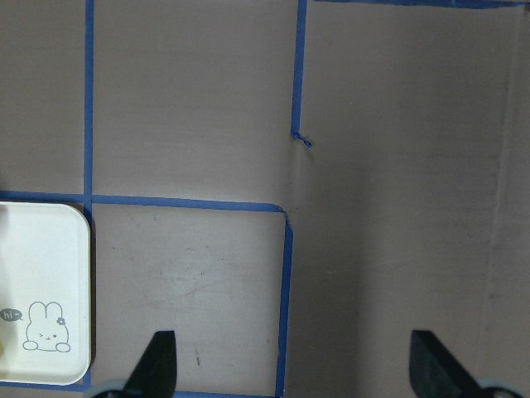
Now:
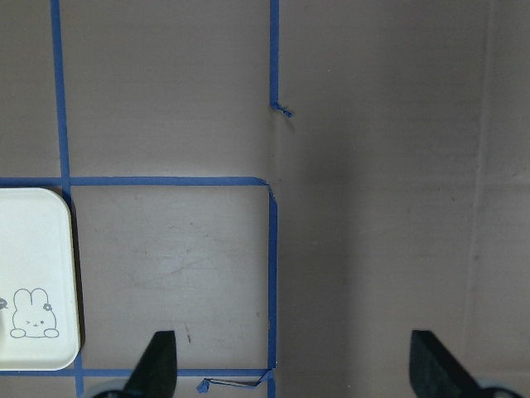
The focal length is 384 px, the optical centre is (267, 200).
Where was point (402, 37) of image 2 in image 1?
[424, 74]
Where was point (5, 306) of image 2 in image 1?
[20, 318]
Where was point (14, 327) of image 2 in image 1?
[27, 340]
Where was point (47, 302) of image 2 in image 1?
[61, 316]
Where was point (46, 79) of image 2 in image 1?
[76, 99]
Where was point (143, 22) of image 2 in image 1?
[173, 50]
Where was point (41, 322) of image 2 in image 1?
[54, 335]
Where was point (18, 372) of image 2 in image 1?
[27, 384]
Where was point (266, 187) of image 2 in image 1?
[283, 215]
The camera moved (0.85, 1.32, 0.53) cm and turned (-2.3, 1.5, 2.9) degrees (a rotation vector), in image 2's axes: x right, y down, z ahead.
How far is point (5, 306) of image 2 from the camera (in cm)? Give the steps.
Match in image 1: (20, 318)
Lens distortion: small
With the camera's turn undone = (20, 318) rotated by (2.3, -1.5, -2.9) degrees = (15, 316)
Disparity in x = 15 - 5 = 10 px
Pixels from centre = 15 - 267 = -252 px
Depth = (focal length * move right - pixels from centre * move ahead) / disparity = (384 * 0.85 - (-252) * 0.53) / 10 = (326.4 - (-133.56)) / 10 = 459.96 / 10 = 46.0 cm
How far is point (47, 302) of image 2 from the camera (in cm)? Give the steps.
Match in image 1: (61, 316)
Lens distortion: small
With the camera's turn undone = (61, 316) rotated by (2.3, -1.5, -2.9) degrees = (56, 311)
Disparity in x = 56 - 47 = 9 px, too small to triangulate
Depth by eye: about 46.0 cm
